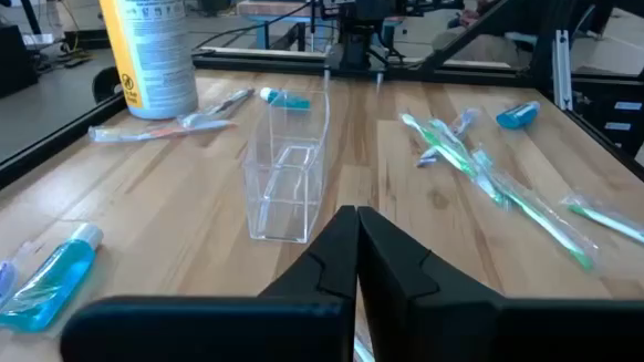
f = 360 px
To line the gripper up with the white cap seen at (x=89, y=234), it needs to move 0.216 m to the left.
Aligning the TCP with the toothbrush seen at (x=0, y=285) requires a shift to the left.
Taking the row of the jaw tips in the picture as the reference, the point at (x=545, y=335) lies below it.
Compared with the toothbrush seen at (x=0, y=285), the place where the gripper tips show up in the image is higher.
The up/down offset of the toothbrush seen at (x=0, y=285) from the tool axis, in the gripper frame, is 0.122 m down.
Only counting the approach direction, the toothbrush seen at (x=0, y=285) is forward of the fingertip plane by 0.125 m.
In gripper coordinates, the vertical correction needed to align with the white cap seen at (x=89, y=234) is 0.109 m down.
